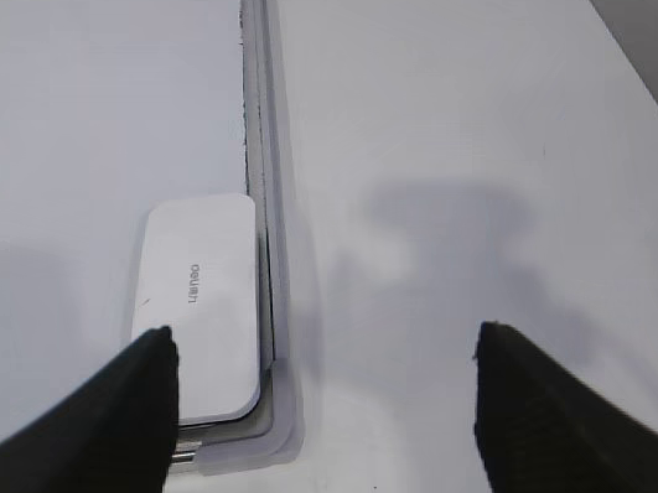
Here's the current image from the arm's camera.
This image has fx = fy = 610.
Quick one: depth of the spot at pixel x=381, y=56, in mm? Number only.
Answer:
475
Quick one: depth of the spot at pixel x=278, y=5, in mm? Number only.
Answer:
517
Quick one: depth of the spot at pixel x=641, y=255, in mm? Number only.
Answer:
360
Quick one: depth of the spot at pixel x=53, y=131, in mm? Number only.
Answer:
433
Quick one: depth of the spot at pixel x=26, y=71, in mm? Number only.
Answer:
473
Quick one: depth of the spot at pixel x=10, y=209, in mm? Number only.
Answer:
393
